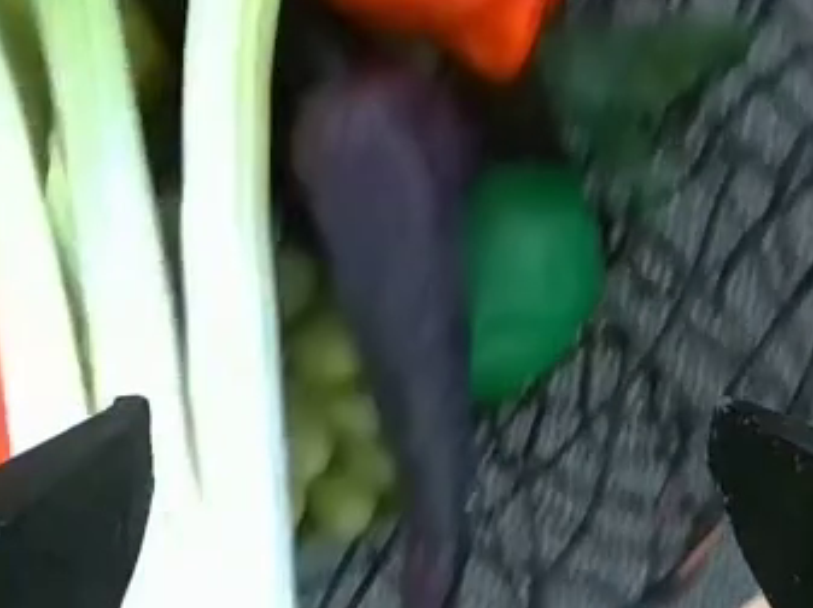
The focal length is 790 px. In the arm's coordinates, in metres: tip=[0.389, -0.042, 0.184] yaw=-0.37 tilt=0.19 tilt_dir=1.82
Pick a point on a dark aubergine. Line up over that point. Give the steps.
Dark aubergine: pixel (411, 240)
Spot straight below the gripper: (455, 299)
Error right in the image ≈ -0.011 m
Error up in the image ≈ 0.015 m
Image right, in the arm's axes = (cos(yaw), sin(yaw)) = (cos(-0.37), sin(-0.37)) = (0.932, -0.362)
Image up, in the arm's axes = (-sin(yaw), cos(yaw)) = (0.362, 0.932)
Move = error right × image right + error up × image up = -0.011 × (0.932, -0.362) + 0.015 × (0.362, 0.932) = (-0.005, 0.018) m
New position = tip + move = (0.389, -0.042) + (-0.005, 0.018) = (0.384, -0.024) m
Length of the move = √((-0.005)² + 0.018²) = 0.019 m
Lined up already (within 0.02 m)? 0.019 < 0.02, so yes
